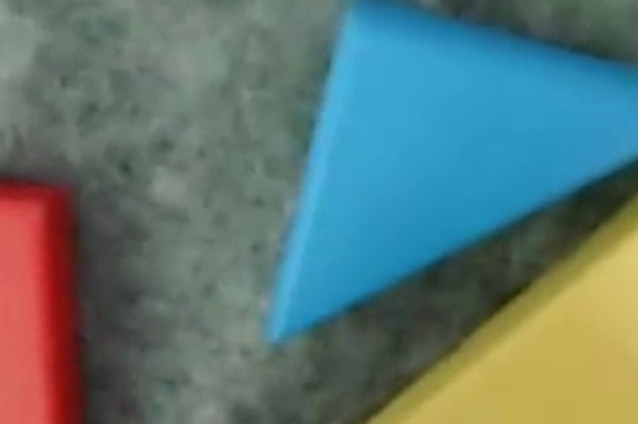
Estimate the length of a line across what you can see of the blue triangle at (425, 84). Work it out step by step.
Real size ≈ 2.2 cm
Edges: (383, 0), (498, 228)
Size in pixels = √((498 − 383)² + (228 − 0)²) = 255 px
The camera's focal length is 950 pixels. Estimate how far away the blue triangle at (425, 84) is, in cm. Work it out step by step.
Depth = focal length × real size ÷ size in pixels = 950 × 2.2 ÷ 255 = 8.2 cm
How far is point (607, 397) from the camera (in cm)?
9.4
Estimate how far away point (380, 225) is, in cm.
8.7
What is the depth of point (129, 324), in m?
0.10
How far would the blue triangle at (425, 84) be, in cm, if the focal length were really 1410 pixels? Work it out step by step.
Depth = focal length × real size ÷ size in pixels = 1410 × 2.2 ÷ 255 = 12.2 cm
